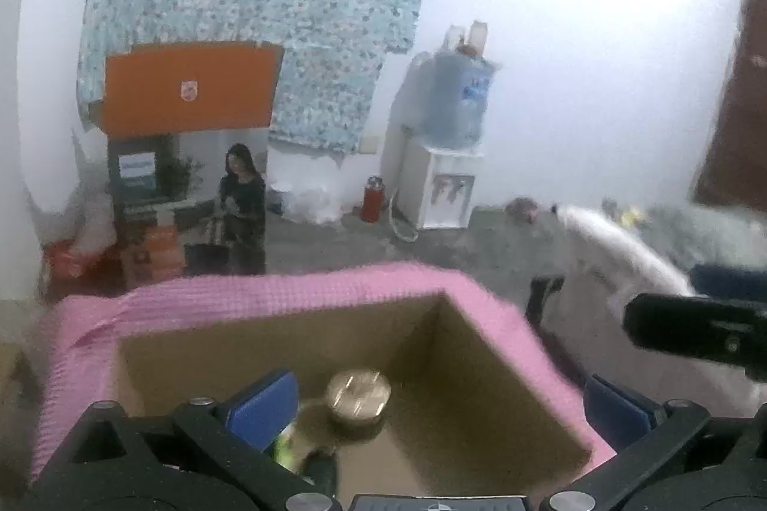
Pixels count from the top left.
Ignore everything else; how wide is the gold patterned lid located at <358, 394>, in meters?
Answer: My estimate is 0.056 m.
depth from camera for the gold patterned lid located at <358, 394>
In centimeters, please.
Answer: The gold patterned lid located at <358, 394> sits about 37.6 cm away.
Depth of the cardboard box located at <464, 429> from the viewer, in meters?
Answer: Roughly 0.416 m.
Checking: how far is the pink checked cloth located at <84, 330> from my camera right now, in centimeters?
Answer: Around 37.5 cm.
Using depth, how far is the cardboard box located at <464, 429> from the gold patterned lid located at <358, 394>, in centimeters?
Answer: 11.3 cm or so.
